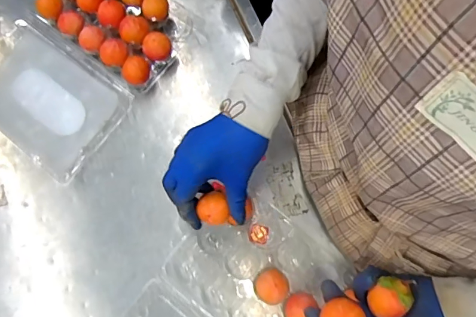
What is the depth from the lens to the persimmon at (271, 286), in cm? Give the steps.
Edges: (272, 267), (272, 305)
Physical span across the line of sight ≈ 4.5 cm
Apparent span = 305 - 267 = 38 px
Focal length ≈ 420 px
Distance from the camera = focal length × physical span / apparent span = 420 × 4.5 / 38 = 49.7 cm
